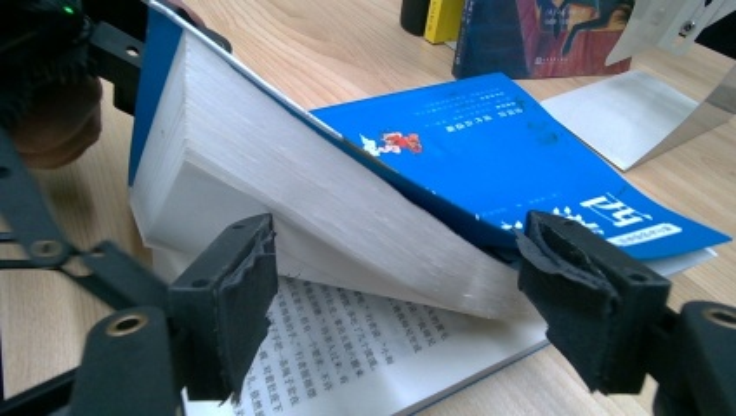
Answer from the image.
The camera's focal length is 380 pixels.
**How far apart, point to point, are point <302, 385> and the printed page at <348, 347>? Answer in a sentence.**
Point <302, 385> and the printed page at <348, 347> sit about 23 mm from each other.

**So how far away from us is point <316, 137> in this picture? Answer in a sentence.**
From the lens, point <316, 137> is about 122 mm away.

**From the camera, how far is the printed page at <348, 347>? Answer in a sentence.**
The range from the camera to the printed page at <348, 347> is 161 mm.

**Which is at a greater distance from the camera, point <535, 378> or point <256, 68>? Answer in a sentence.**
Of point <535, 378> and point <256, 68>, the camera is farther from point <256, 68>.

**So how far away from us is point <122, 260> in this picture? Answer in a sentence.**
Seen from the camera, point <122, 260> lies at a depth of 119 mm.

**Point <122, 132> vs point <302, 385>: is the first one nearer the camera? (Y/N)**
N

